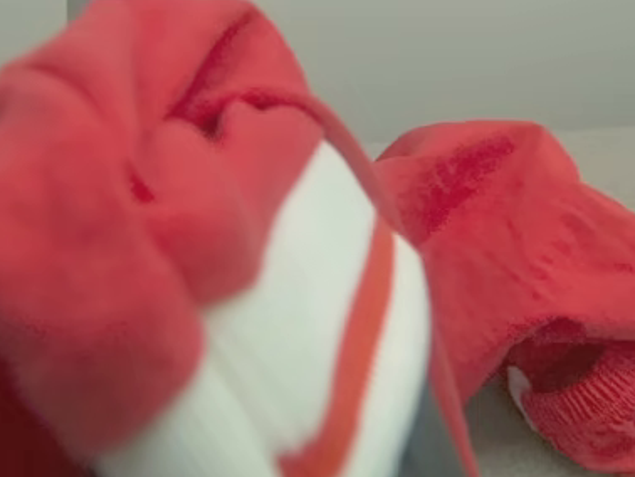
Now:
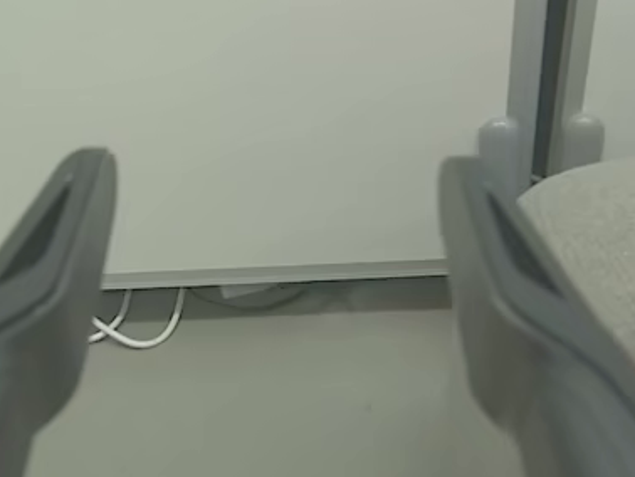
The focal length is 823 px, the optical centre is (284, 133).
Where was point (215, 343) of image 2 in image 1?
out of view
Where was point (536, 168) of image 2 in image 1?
hidden
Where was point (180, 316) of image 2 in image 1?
out of view
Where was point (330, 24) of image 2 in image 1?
out of view
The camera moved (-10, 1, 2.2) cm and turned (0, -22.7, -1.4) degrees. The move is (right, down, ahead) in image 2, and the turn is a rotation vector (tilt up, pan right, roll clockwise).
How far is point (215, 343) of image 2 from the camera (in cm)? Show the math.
Match in image 1: out of view, so can't triangulate
Depth ≈ 87.2 cm
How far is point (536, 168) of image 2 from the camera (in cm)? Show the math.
Match in image 1: hidden, so can't triangulate
Depth ≈ 83.0 cm
